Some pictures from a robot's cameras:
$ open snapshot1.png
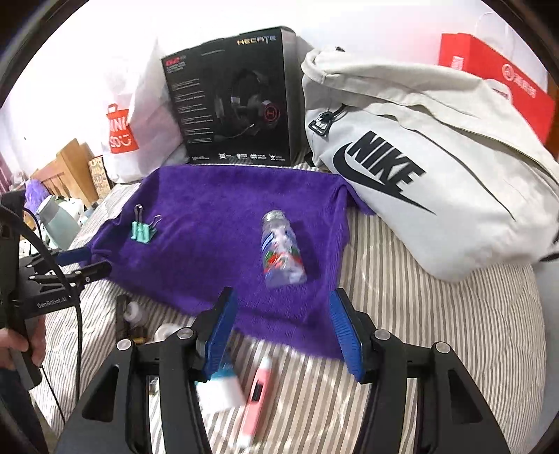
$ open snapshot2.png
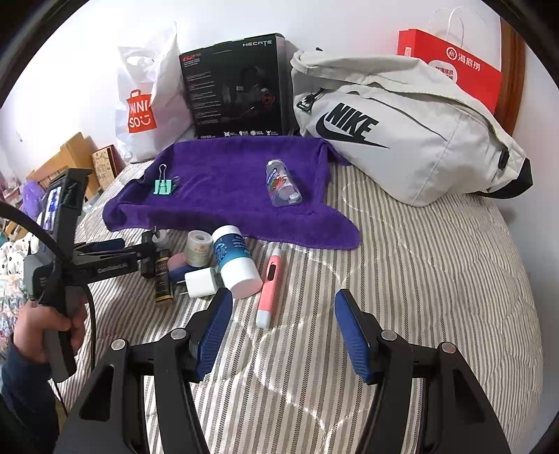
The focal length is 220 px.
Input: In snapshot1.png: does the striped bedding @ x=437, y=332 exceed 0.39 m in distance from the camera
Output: nope
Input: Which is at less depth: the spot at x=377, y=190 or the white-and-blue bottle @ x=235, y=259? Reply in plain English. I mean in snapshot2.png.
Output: Should be the white-and-blue bottle @ x=235, y=259.
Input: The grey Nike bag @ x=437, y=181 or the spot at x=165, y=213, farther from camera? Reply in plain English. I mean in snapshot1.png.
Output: Farther: the spot at x=165, y=213
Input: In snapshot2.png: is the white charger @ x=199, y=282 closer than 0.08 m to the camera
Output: nope
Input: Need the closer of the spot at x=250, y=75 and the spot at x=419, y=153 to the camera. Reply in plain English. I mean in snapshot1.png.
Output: Closer: the spot at x=419, y=153
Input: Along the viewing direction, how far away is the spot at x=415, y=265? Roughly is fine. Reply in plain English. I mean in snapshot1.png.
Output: I'd say 0.22 m.
